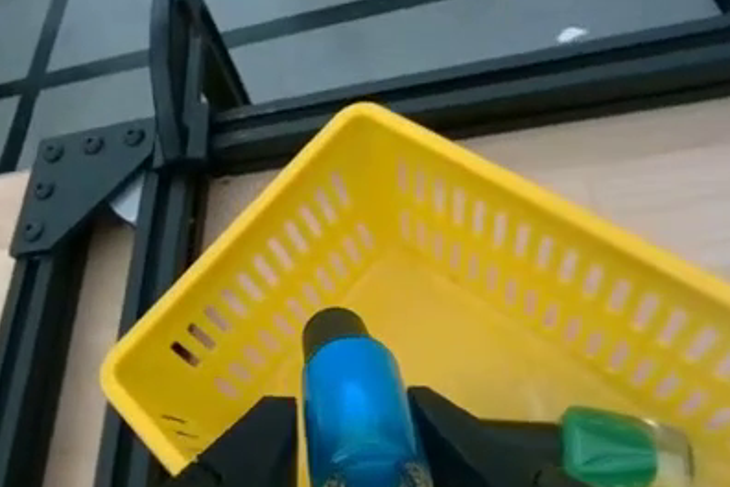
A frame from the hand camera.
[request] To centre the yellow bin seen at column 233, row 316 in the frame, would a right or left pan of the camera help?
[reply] left
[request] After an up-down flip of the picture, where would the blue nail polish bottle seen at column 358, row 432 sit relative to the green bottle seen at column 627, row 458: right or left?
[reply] left
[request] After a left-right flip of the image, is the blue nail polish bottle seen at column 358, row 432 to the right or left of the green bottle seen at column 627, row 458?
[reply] right
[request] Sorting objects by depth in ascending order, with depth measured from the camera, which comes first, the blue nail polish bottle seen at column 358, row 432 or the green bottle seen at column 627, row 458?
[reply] the blue nail polish bottle
